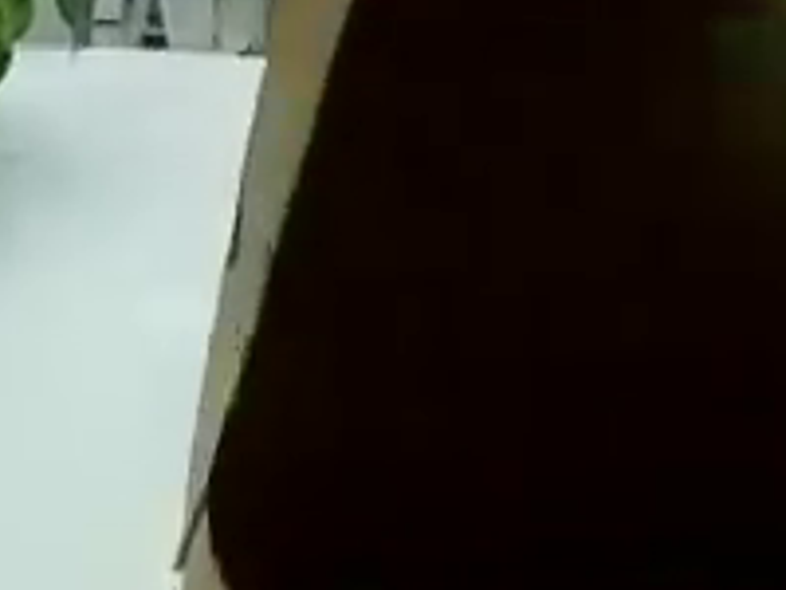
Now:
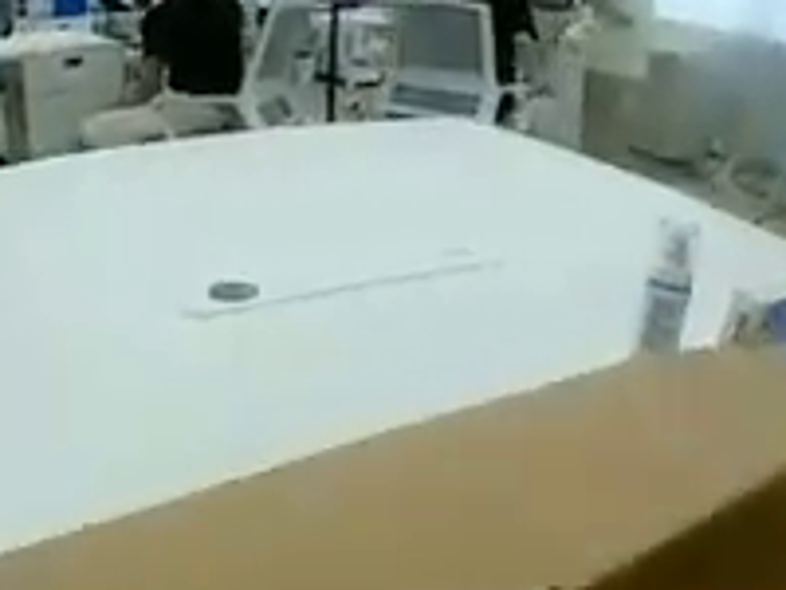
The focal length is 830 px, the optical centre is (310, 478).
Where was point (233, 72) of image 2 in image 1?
hidden
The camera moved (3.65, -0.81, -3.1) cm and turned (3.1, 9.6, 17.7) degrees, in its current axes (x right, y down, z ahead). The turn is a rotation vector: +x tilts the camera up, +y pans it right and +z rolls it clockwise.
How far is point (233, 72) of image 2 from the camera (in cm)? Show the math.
Same point in image 1: hidden, so can't triangulate
Estimated depth: about 255.1 cm
